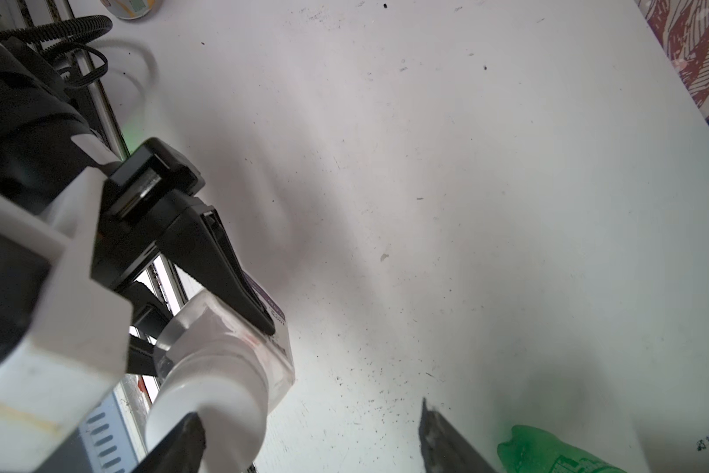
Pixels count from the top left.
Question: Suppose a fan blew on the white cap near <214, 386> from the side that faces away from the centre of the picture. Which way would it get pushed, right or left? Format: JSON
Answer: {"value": "right"}

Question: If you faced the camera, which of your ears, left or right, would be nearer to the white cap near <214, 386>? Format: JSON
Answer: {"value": "right"}

